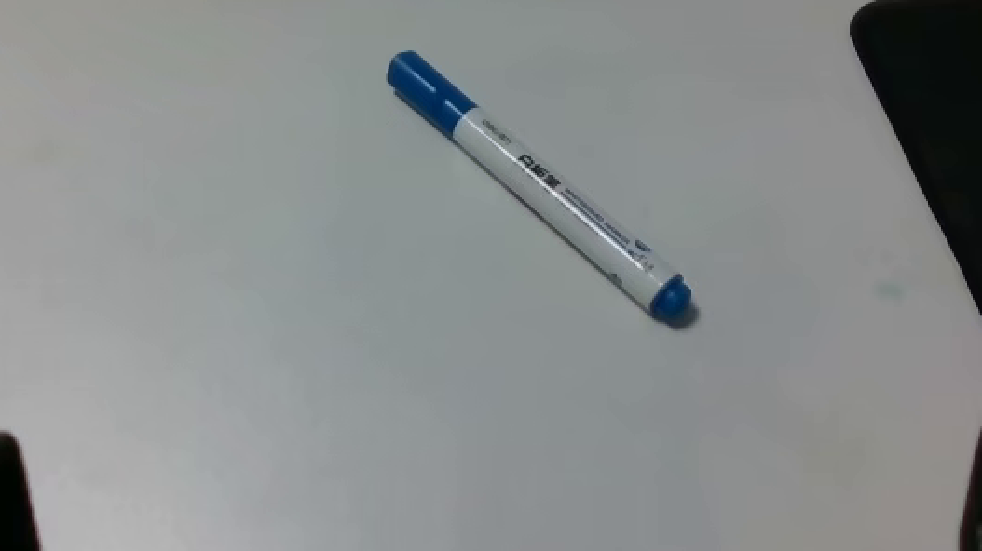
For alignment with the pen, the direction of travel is right.
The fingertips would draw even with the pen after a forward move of 25.5 centimetres.
